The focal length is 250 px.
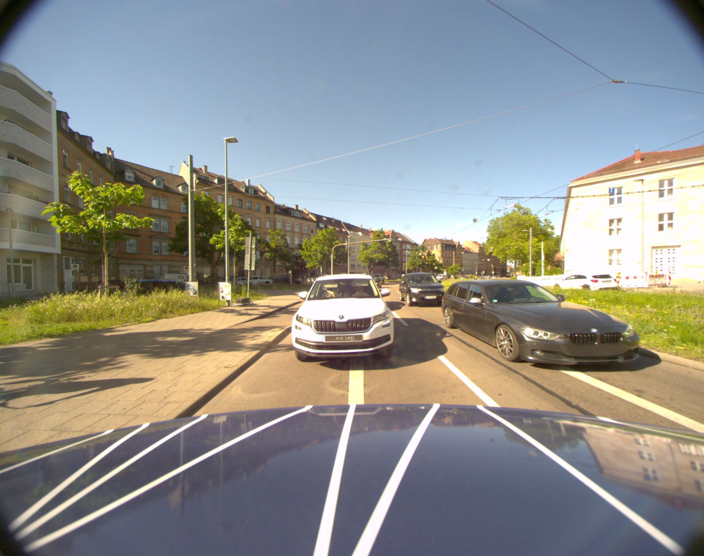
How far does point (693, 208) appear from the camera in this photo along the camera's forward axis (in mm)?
24862

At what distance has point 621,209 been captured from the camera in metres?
28.0

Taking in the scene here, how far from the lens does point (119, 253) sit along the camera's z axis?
35.8 metres

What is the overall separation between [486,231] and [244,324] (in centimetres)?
6342

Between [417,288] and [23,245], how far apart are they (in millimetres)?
31400

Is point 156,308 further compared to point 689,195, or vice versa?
point 689,195

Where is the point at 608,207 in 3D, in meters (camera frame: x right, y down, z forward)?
(29.55, -8.52, 28.67)

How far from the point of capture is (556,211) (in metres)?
16.2

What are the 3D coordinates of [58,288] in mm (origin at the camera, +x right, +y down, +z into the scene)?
(-28216, 794, 23653)

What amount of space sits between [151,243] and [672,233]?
217 ft

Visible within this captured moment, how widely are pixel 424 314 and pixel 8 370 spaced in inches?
424

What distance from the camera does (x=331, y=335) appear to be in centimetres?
395

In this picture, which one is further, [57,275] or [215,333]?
[57,275]

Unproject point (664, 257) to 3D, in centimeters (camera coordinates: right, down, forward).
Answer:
(3315, -246, 2633)

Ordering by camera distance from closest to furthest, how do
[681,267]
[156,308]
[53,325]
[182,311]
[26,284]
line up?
[53,325]
[156,308]
[182,311]
[26,284]
[681,267]

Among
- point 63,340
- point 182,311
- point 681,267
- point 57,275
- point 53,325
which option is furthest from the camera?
point 681,267

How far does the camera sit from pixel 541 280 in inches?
1056

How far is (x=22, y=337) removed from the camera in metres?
6.35

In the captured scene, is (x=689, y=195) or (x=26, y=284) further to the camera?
(x=689, y=195)

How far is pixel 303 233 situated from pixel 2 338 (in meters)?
58.4

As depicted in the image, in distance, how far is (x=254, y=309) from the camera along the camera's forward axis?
41.0 feet

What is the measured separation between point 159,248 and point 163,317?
39.3 meters

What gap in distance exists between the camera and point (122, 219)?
412 inches
